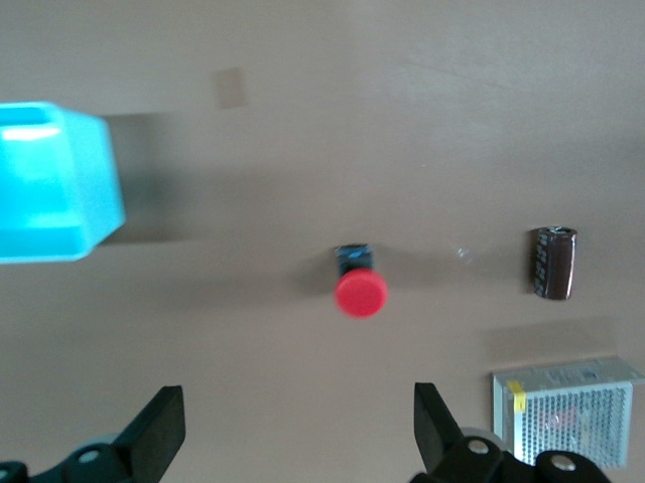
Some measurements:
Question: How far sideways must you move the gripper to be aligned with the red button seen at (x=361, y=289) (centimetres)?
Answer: 3.6 cm right

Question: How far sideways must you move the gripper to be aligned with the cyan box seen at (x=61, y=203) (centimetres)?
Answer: 22.2 cm left

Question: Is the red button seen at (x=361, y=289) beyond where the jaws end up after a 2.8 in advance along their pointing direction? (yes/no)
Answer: yes

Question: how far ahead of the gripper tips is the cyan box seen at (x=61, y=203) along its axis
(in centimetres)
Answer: 18.4 cm

